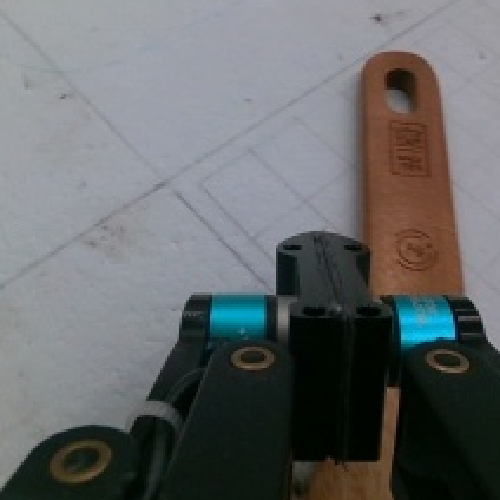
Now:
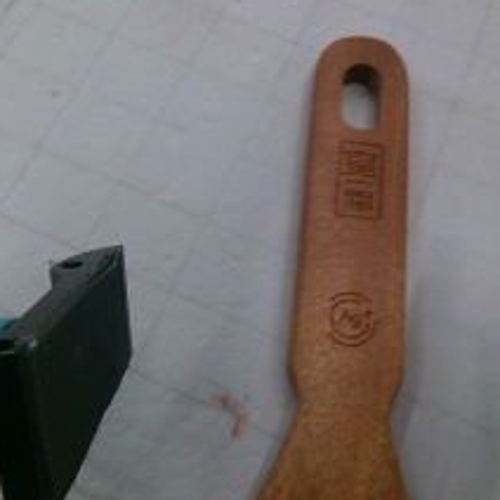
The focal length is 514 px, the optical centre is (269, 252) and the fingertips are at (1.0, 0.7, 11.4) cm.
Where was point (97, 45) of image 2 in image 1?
[455, 84]
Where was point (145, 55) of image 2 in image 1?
[490, 102]
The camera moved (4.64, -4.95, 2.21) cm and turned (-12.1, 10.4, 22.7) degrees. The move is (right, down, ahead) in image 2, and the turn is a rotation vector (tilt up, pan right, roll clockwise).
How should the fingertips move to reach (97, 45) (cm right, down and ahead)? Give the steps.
In image 1: (455, 84)
Lens distortion: small
Without the rotation = (455, 84) rotated by (12.1, -10.4, -22.7) degrees = (266, -83)
Shift in x = 266 - 97 = 169 px
Pixels from centre = 266 - 269 = -3 px
Depth = (focal length × move right - pixels from centre × move ahead) / shift = (514 × 4.64 - (-3) × 2.21) / 169 = (2384.96 - (-6.63)) / 169 = 2391.59 / 169 = 14.2 cm
Right of the camera = (x - centre x) × depth / focal length = (97 - 269) × 14.2 / 514 = -4.8 cm
Down from the camera = (y - centre y) × depth / focal length = (45 - 252) × 14.2 / 514 = -5.7 cm
Offset = (right, down, depth) - fingertips = (-4.8, -5.7, 14.2) - (1.0, 0.7, 11.4) = (-5.8, -6.4, 2.8) cm
Is that point where the fingertips would close? no
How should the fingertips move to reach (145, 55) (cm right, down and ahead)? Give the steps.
In image 1: (490, 102)
Lens distortion: small
Without the rotation = (490, 102) rotated by (12.1, -10.4, -22.7) degrees = (306, -74)
Shift in x = 306 - 145 = 161 px
Pixels from centre = 306 - 269 = 37 px
Depth = (focal length × move right - pixels from centre × move ahead) / shift = (514 × 4.64 - 37 × 2.21) / 161 = (2384.96 - 81.77) / 161 = 2303.19 / 161 = 14.3 cm
Right of the camera = (x - centre x) × depth / focal length = (145 - 269) × 14.3 / 514 = -3.4 cm
Down from the camera = (y - centre y) × depth / focal length = (55 - 252) × 14.3 / 514 = -5.5 cm
Offset = (right, down, depth) - fingertips = (-3.4, -5.5, 14.3) - (1.0, 0.7, 11.4) = (-4.4, -6.2, 2.9) cm
Is that point where the fingertips would close? no
